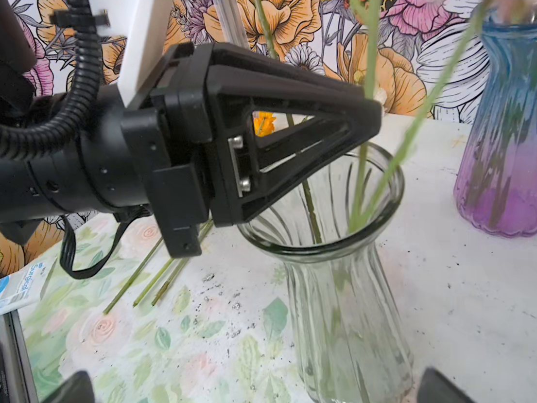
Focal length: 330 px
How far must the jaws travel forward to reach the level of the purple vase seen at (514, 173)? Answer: About 0.242 meters along the axis.
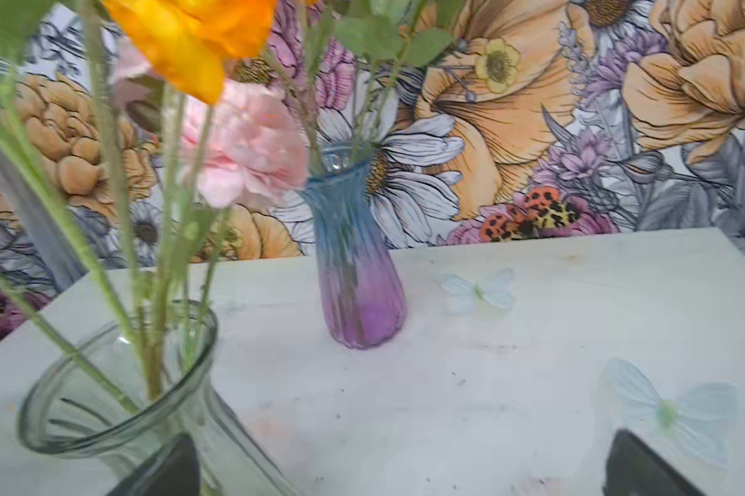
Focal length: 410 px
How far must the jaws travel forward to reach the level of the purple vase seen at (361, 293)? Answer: About 0.328 meters along the axis.
